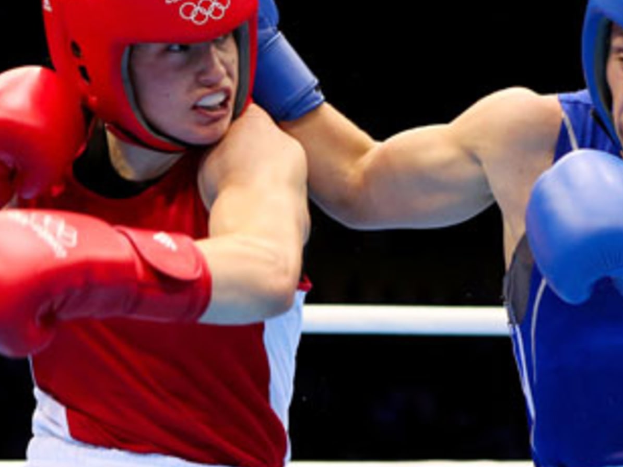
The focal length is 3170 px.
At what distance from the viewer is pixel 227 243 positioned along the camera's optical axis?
3.40 meters

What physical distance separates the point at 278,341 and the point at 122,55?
1.51ft

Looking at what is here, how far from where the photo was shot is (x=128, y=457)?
3832mm

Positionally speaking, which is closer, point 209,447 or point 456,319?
point 209,447

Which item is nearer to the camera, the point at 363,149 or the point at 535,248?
the point at 535,248

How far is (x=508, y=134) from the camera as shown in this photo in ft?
14.3

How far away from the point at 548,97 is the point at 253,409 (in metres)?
0.71

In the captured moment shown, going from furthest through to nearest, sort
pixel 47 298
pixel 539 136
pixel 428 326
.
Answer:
pixel 428 326 > pixel 539 136 > pixel 47 298

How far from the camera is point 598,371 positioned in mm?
4046

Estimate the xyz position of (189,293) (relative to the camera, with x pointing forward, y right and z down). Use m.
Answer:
(3.17, -0.12, 0.06)

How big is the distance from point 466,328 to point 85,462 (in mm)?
1737

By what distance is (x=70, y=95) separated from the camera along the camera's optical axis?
391cm

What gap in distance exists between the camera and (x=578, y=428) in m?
4.07

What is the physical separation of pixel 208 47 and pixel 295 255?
16.6 inches

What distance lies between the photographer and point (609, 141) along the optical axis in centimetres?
426

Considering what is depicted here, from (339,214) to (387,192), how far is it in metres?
0.08

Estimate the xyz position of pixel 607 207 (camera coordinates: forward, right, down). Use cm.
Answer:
(345, 32, -3)

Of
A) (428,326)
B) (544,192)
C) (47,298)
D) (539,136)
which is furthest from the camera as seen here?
(428,326)

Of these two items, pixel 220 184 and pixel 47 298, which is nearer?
pixel 47 298

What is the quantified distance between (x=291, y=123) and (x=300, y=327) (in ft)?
1.25

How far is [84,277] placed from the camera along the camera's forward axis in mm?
3005

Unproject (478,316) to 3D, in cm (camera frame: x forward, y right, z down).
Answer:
(550, 29, 14)

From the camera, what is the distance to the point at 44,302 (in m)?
2.95
